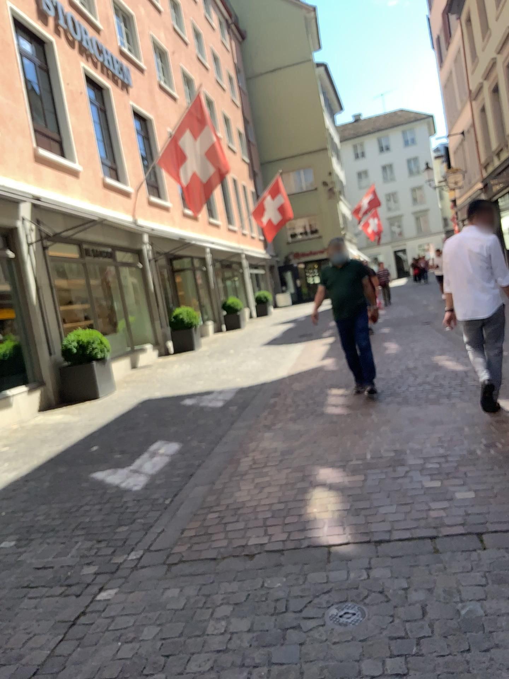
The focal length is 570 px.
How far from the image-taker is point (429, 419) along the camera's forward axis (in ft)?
15.1

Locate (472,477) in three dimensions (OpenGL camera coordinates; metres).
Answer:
(1.26, -0.81, -3.34)

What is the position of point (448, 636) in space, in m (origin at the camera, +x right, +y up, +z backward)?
(0.67, -1.03, -1.99)

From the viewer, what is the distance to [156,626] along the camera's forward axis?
2.38 metres

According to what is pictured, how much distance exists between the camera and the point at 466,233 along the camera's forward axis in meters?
4.51

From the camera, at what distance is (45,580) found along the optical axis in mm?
2996

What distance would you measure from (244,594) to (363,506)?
0.96 m

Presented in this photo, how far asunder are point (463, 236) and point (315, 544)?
2.82 m

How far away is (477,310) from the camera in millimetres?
4461

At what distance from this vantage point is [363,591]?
235 cm

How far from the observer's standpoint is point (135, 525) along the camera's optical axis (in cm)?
353

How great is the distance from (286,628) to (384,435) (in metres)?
2.42

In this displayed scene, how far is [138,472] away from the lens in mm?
4629

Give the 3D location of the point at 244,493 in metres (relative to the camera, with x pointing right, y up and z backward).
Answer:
(-0.08, -1.02, -3.76)

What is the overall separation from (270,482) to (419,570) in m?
1.55

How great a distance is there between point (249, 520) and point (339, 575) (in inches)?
35.2

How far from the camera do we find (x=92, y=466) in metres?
4.98
